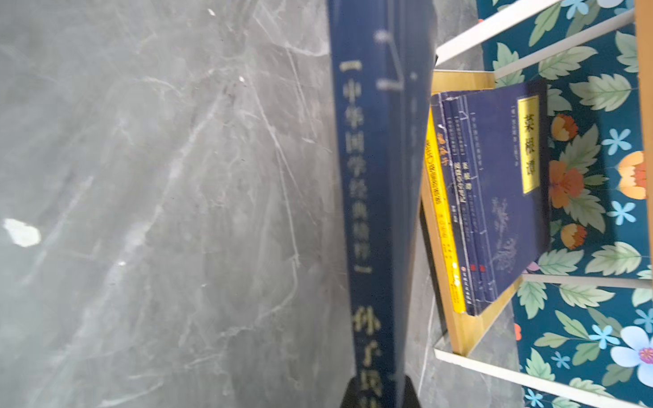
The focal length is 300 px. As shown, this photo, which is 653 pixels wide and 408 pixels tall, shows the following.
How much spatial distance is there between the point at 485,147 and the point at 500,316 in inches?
12.42

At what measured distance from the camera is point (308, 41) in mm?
258

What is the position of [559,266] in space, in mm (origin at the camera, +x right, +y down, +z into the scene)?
(384, 96, 436)

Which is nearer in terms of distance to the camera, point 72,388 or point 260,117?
point 72,388

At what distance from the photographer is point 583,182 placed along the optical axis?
1.301 feet

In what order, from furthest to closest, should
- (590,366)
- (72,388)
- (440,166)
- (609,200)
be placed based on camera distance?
(590,366) > (609,200) > (440,166) > (72,388)

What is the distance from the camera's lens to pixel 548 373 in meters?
0.474

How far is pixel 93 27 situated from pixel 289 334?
0.204 meters

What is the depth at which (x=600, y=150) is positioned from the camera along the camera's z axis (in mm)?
375

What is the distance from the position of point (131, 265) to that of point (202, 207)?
0.046m

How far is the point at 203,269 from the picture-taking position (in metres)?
0.201

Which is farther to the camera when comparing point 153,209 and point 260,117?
point 260,117

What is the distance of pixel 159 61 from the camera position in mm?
197

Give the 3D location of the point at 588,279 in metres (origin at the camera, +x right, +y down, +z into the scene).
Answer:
(0.383, 0.103, 0.379)

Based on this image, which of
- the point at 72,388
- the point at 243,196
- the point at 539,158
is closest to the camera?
the point at 72,388

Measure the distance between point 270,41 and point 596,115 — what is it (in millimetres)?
442

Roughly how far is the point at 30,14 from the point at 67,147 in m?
0.057

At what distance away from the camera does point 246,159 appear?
222mm

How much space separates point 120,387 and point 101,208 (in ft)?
0.289

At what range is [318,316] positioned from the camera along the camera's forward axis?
24.6cm

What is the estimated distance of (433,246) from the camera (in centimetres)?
29.6

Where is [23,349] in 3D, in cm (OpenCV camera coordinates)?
(-13.3, 6.2, 15.7)

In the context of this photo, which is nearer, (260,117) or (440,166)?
(260,117)
